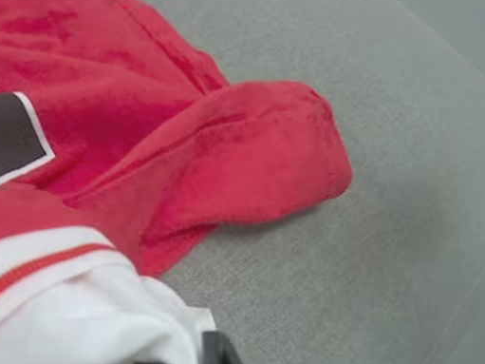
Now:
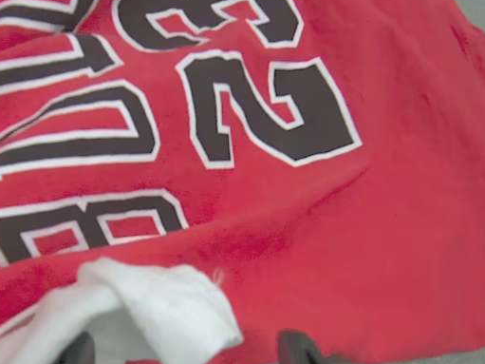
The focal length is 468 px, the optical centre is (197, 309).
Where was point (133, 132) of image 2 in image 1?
moved
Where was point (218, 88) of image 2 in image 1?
moved
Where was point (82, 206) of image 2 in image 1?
moved
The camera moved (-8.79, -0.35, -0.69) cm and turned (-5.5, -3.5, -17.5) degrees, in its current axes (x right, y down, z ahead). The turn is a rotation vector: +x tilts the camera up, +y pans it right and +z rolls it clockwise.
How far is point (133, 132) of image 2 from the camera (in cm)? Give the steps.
Match in image 1: it moved, so can't triangulate
Depth by eye ≈ 14.3 cm
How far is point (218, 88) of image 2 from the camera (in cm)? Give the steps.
Match in image 1: it moved, so can't triangulate
Depth by eye ≈ 16.2 cm
